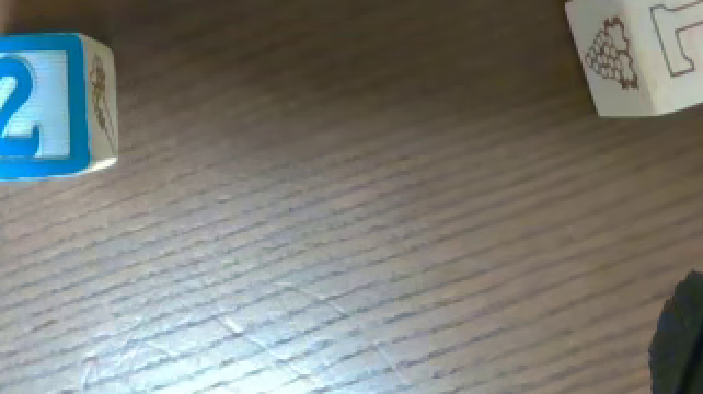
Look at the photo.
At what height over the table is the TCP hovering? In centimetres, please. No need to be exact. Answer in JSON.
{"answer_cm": 9}
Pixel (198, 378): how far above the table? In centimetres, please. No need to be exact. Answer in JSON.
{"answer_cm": 0}
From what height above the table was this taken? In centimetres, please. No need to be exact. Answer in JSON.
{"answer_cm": 18}
